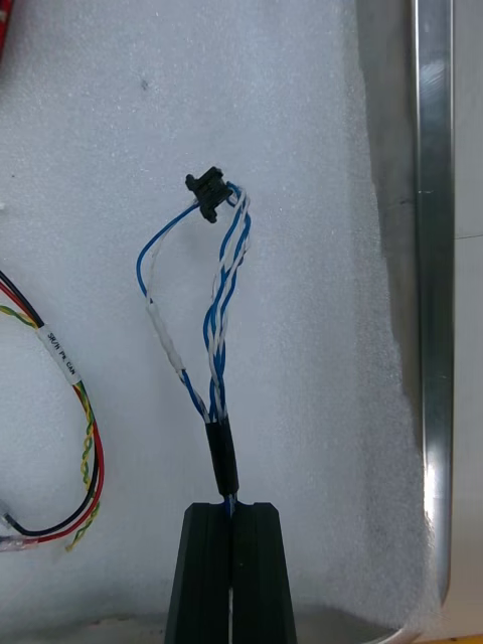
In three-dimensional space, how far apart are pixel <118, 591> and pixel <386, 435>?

13.7cm

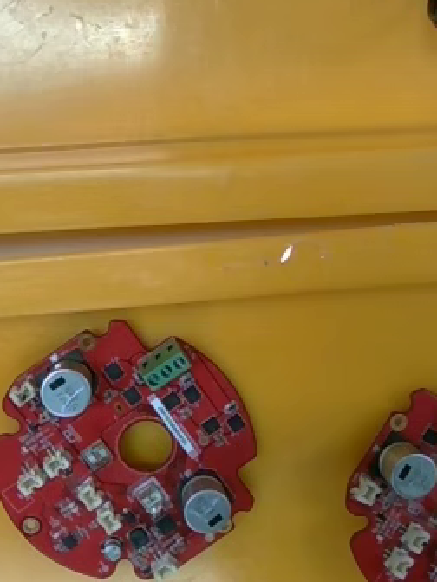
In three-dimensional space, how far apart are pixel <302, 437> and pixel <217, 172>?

11.8cm

